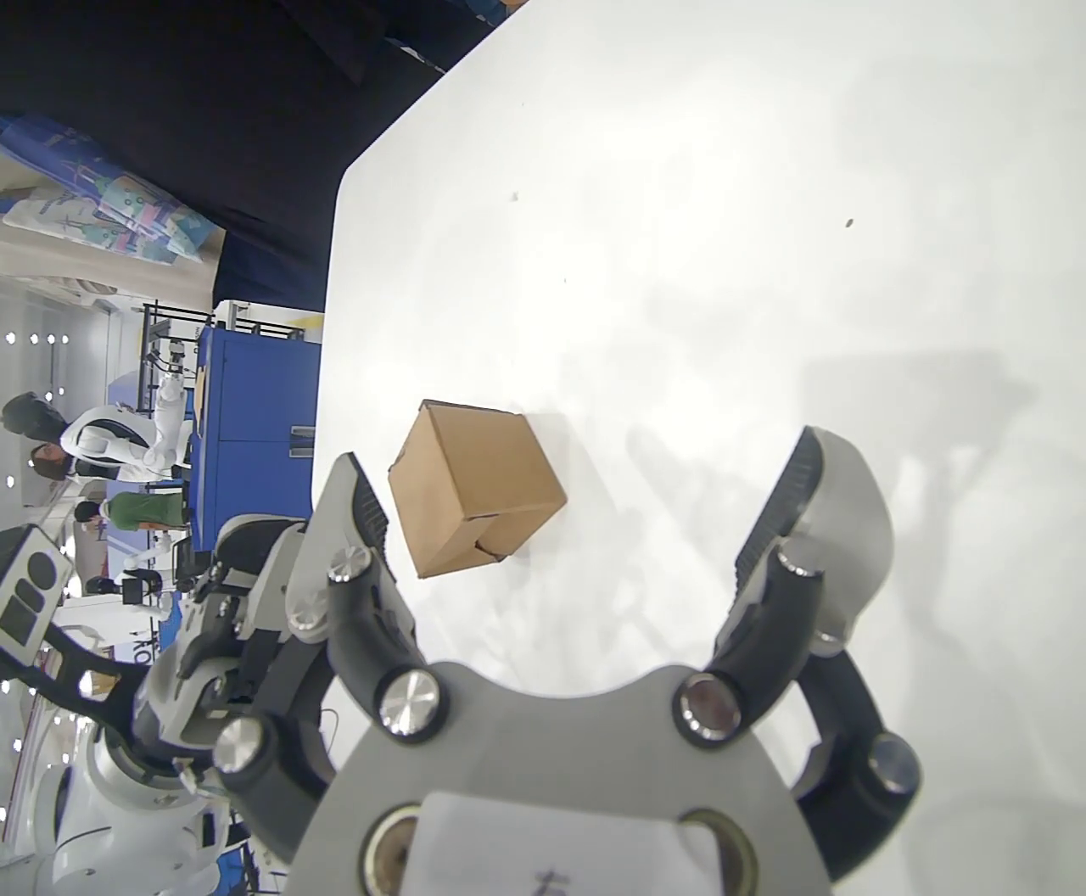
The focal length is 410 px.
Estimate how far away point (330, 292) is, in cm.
67.5
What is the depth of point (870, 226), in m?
0.170
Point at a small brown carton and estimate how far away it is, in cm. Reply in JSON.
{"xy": [475, 497], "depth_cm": 23.3}
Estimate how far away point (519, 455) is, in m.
0.276
